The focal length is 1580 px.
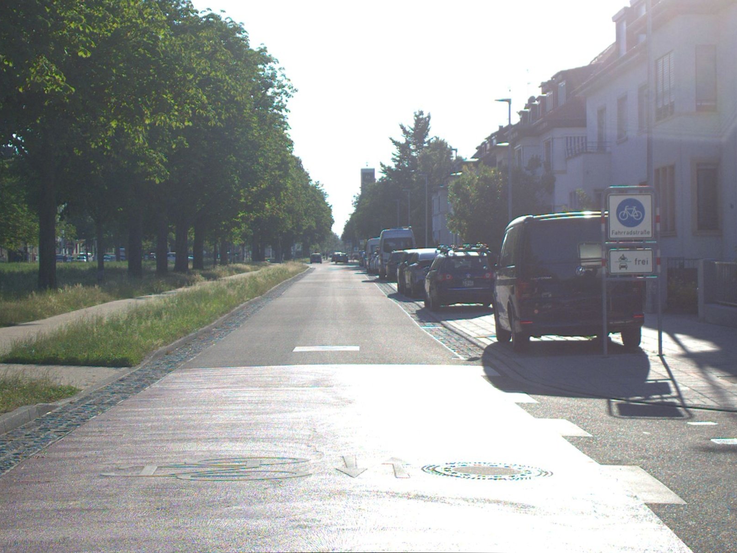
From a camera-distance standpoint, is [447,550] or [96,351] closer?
[447,550]

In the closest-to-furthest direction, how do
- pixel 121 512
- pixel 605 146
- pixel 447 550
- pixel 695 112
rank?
pixel 447 550
pixel 121 512
pixel 695 112
pixel 605 146

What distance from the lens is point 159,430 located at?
1248cm

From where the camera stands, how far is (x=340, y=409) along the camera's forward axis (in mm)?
14239

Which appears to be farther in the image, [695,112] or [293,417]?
[695,112]

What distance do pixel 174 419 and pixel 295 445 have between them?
225 cm

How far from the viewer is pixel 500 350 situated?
77.5 ft

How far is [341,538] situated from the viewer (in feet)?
25.8

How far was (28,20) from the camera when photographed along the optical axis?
1044 inches

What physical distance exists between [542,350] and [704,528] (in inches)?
575

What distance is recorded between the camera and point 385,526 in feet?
27.0

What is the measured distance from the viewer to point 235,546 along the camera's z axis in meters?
7.68

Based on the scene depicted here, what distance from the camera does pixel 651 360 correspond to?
2009 cm

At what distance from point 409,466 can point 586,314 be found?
11.4 meters

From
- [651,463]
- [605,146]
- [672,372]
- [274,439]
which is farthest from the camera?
[605,146]

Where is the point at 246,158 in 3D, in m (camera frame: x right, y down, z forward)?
(-5.33, -5.08, 68.64)

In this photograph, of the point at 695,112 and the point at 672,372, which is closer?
the point at 672,372

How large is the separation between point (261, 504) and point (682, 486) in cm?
263

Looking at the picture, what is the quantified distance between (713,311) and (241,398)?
1561cm

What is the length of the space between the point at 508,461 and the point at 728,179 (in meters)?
30.8

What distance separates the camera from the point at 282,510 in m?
8.58

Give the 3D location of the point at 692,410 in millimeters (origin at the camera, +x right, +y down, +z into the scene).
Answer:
(3134, 1284, 15292)

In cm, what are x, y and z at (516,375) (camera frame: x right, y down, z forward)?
(177, 117, 1887)
